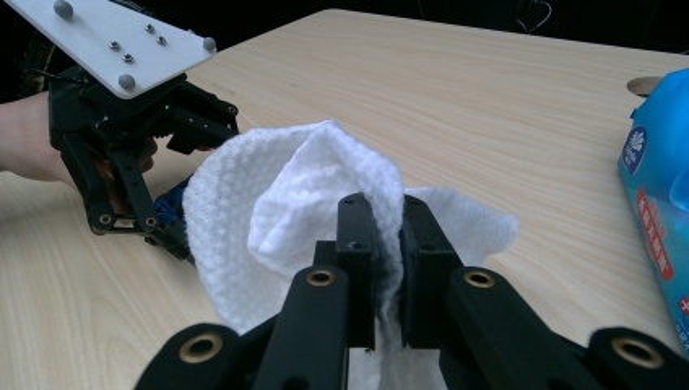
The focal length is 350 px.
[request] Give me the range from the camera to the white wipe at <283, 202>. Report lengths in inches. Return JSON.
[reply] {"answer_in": 4.7}
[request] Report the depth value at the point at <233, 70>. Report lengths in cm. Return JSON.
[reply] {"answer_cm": 50.0}
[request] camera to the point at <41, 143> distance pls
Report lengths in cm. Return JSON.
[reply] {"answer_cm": 20.6}
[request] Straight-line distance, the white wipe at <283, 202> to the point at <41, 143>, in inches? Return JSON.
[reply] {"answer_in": 7.2}
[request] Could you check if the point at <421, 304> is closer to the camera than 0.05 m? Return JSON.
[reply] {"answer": false}
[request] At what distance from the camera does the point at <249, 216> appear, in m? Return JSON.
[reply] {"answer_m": 0.124}
